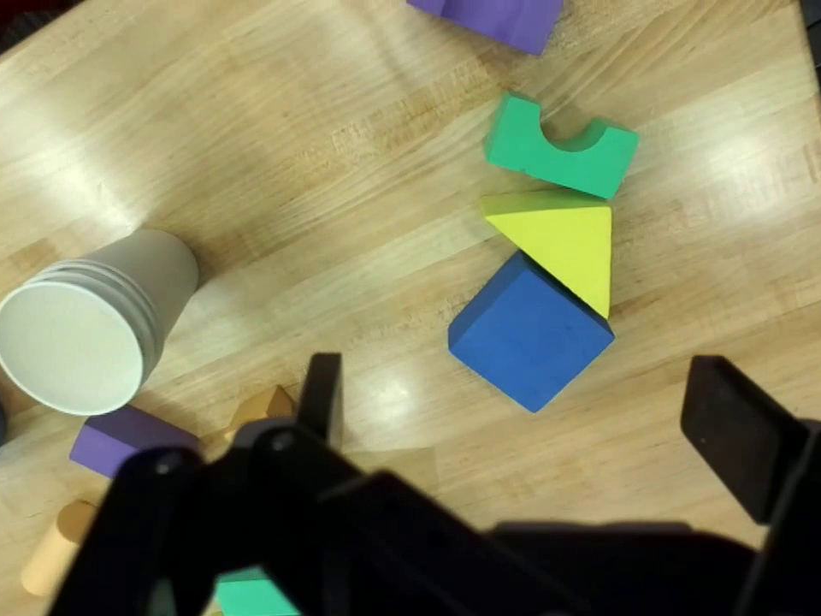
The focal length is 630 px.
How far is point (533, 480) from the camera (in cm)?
48.9
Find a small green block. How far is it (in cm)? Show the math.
Position in the image: (558, 167)
Edge pixels: (491, 124), (628, 167)
Span in the image = √((628 - 491)² + (167 - 124)²) = 144 px
Physical span ≈ 7.9 cm
Distance = focal length · physical span / span in the image = 630 · 7.9 / 144 = 34.6 cm
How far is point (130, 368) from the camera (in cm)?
32.7
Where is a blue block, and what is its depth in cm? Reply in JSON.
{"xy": [532, 337], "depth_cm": 39.3}
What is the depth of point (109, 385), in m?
0.33
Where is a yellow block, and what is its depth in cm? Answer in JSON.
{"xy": [569, 243], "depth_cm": 36.4}
